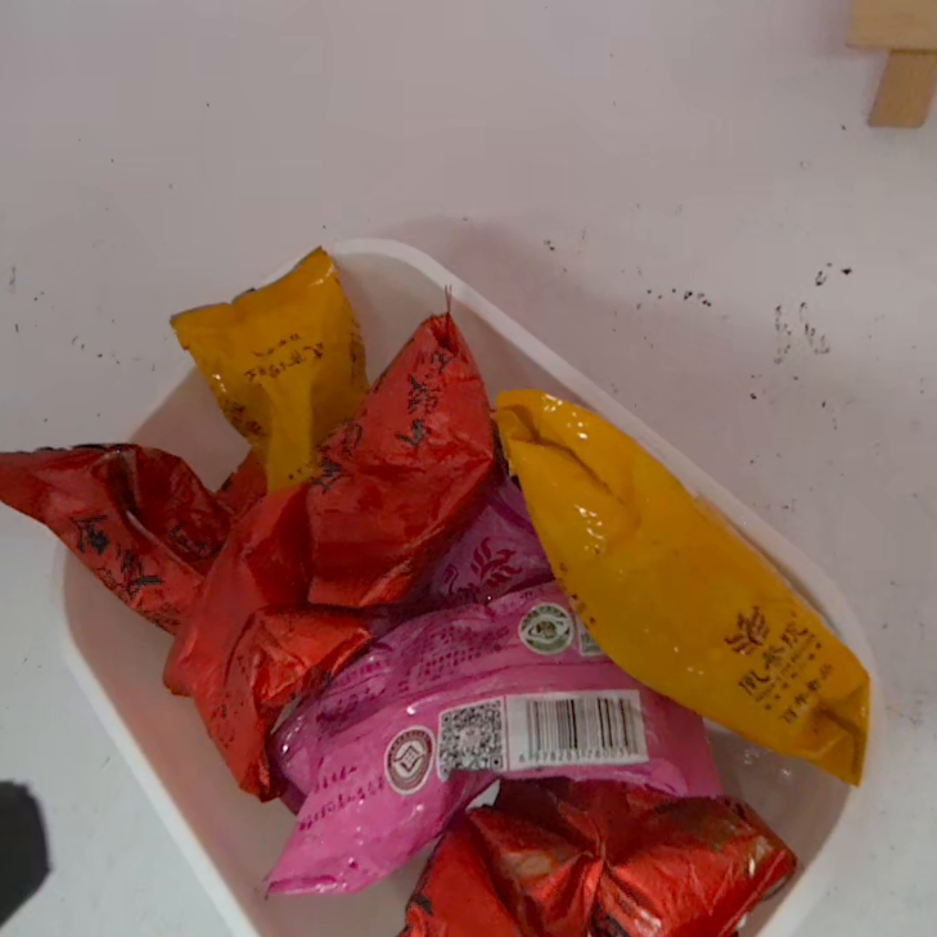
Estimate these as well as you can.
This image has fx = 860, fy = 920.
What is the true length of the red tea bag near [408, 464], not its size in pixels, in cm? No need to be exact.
8 cm

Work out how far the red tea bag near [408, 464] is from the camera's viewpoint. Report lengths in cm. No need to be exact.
26 cm

